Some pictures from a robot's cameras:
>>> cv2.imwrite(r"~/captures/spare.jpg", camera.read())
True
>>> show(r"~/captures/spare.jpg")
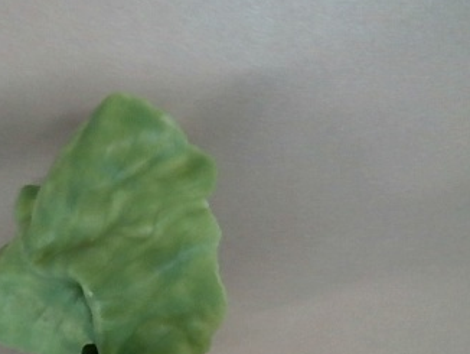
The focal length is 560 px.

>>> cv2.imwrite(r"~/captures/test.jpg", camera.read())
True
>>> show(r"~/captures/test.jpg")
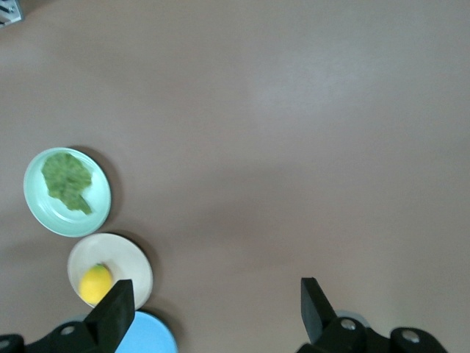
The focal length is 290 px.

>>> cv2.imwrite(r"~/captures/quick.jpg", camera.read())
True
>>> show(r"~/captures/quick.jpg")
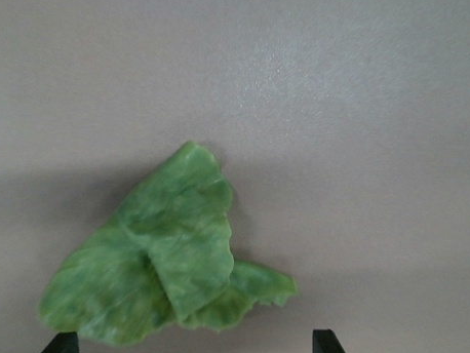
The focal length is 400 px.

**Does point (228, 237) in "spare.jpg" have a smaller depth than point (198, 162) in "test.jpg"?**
Yes.

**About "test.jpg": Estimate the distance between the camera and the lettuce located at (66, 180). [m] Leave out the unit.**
0.614

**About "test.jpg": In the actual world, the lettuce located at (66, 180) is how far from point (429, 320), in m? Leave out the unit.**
0.847

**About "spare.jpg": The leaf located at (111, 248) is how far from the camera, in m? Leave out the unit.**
0.140

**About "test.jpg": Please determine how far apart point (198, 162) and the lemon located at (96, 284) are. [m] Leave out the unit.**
0.349

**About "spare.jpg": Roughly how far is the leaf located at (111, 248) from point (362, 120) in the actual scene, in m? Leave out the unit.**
0.117

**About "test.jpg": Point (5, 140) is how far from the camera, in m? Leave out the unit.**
0.624

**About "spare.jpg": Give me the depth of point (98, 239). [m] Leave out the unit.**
0.140

